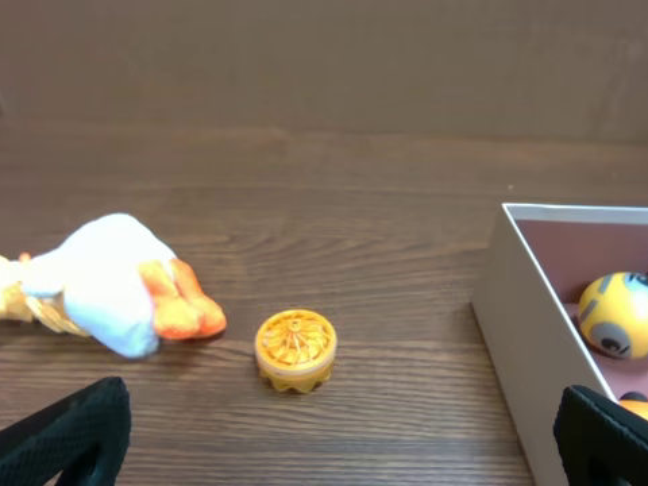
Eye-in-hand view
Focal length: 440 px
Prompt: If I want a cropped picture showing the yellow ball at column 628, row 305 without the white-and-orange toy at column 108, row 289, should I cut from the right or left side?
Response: left

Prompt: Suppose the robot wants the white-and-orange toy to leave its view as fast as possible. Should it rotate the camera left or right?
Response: right

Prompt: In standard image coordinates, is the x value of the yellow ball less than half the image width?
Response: no

